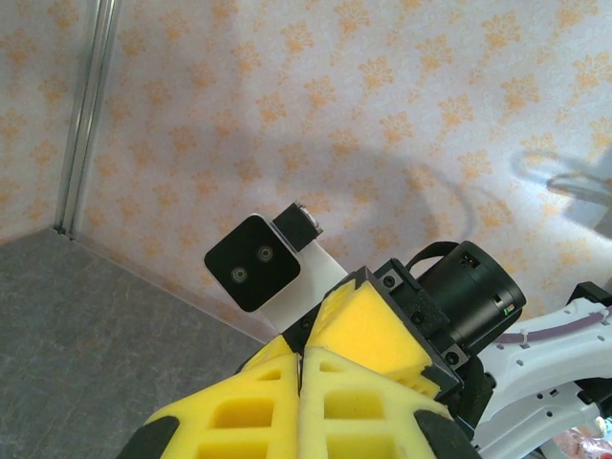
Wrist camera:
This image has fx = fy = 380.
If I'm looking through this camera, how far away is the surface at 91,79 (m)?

0.699 m

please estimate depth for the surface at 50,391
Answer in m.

0.493 m

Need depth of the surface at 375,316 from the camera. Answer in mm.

122 mm

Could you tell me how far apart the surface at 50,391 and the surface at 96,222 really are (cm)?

42.5 cm

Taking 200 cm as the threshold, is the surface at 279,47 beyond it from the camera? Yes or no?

no

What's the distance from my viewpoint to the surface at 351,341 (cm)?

11.3 cm

